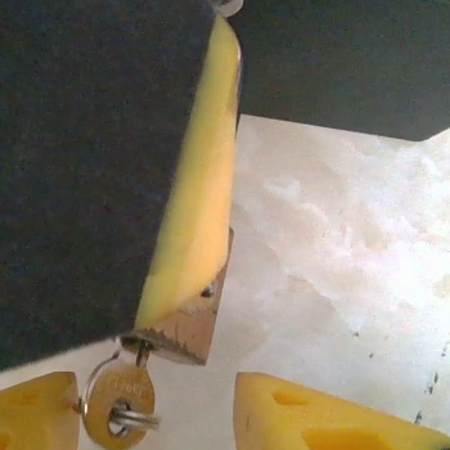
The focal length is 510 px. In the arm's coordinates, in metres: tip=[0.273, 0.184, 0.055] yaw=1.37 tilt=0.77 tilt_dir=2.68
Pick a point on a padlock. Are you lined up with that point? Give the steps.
Padlock: at (192, 324)
Where the gripper would land, going straight down: (157, 398)
Gap right in the image ≈ 0.003 m
Gap up in the image ≈ 0.013 m
Image right, in the arm's axes = (cos(yaw), sin(yaw)) = (cos(1.37), sin(1.37)) = (0.199, 0.980)
Image up, in the arm's axes = (-sin(yaw), cos(yaw)) = (-0.980, 0.199)
Move = gap right × image right + gap up × image up = 0.003 × (0.199, 0.980) + 0.013 × (-0.980, 0.199) = (-0.012, 0.006) m
Target = tip + move = (0.273, 0.184) + (-0.012, 0.006) = (0.261, 0.190) m
Distance to move = √((-0.012)² + 0.006²) = 0.013 m
Lined up (within 0.02 m)? 0.013 < 0.02, so yes
